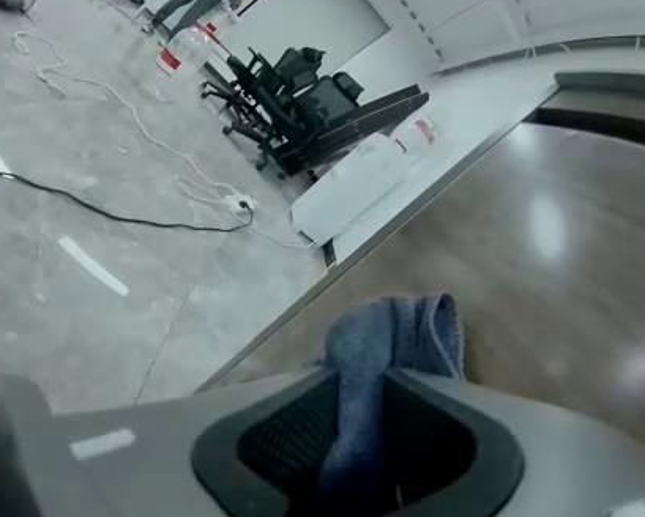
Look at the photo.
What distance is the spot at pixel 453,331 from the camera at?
~3.9 in
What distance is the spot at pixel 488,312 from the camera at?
~3.7 in
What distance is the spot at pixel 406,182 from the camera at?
~56.0 in
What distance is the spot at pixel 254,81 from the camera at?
~71.9 in
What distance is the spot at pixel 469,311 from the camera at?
~4.0 in
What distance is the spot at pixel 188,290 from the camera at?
~23.7 in
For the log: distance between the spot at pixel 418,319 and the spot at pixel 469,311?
~1.1 in
